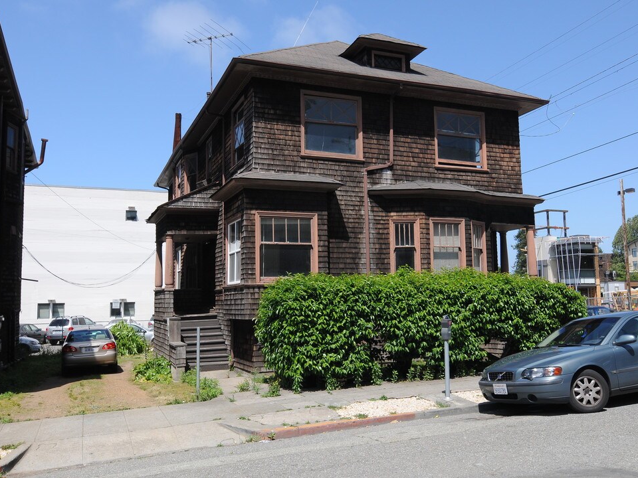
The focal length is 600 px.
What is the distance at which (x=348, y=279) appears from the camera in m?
12.6

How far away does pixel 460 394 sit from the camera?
36.1ft

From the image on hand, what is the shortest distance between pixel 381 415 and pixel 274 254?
6326 mm

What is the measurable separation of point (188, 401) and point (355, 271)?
601 cm

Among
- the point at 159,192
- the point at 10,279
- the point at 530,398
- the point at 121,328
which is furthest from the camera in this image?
the point at 159,192

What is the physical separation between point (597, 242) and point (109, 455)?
5740 centimetres

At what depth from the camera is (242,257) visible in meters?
14.9

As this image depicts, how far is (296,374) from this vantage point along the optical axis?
11805mm

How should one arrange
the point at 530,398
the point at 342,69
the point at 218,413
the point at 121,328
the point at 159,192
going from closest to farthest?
the point at 530,398
the point at 218,413
the point at 342,69
the point at 121,328
the point at 159,192

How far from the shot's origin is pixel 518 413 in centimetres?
932

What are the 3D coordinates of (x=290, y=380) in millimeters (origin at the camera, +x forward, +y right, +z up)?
(12536, -588, -2961)

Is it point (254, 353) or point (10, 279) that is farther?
point (10, 279)

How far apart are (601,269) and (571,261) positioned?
1934cm

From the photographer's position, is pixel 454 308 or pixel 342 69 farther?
pixel 342 69

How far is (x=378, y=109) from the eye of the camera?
55.9 ft

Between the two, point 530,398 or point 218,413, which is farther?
point 218,413

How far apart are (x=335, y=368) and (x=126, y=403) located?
425 centimetres

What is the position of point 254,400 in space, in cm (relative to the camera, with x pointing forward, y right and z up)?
(1154, -123, -311)

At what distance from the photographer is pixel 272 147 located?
15.8m

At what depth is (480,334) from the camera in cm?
1335

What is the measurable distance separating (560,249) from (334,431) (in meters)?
53.3

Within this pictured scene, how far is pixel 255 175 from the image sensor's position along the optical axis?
14977 mm

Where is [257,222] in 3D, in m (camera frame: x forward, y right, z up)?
(14.90, -1.52, 0.40)
